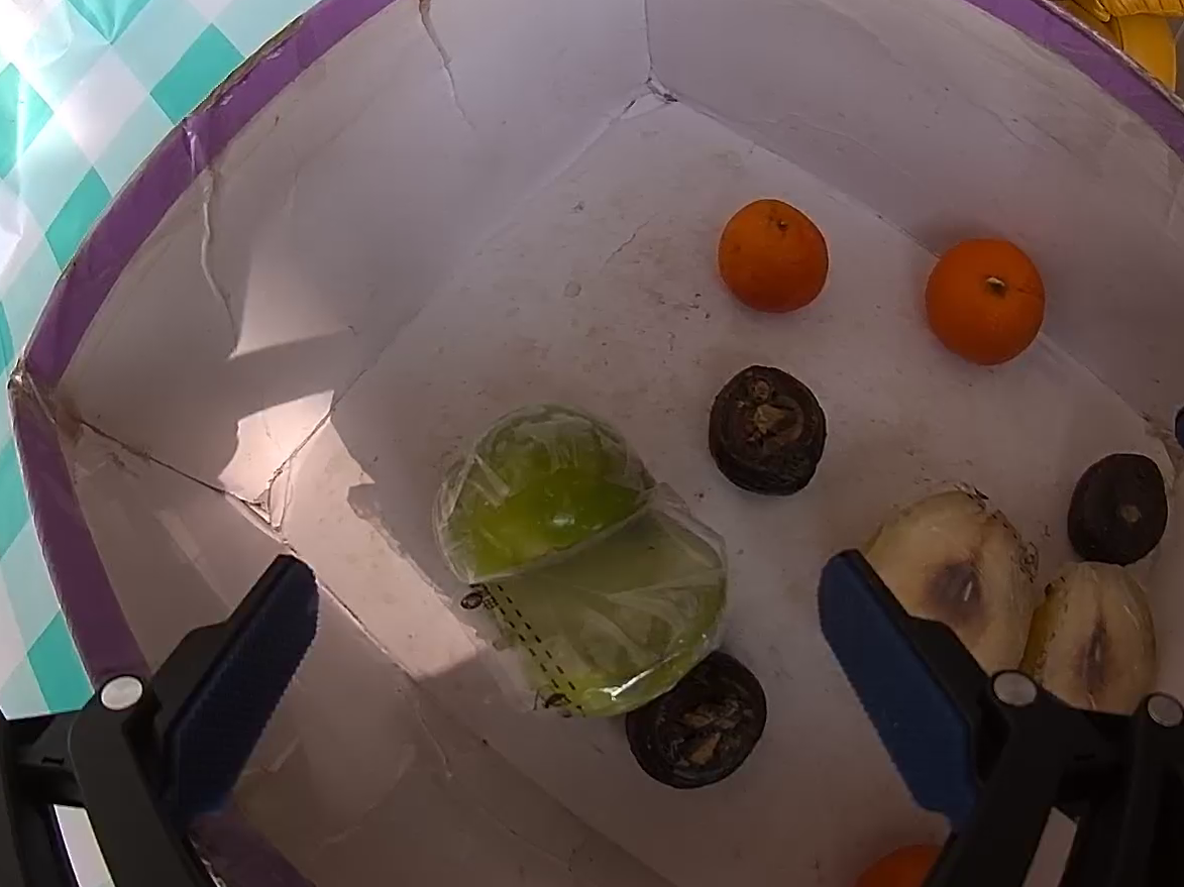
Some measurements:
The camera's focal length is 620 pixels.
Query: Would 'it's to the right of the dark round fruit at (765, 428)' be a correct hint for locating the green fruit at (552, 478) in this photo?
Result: no
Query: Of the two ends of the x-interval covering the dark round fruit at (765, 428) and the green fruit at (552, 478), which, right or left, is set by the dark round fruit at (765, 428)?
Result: right
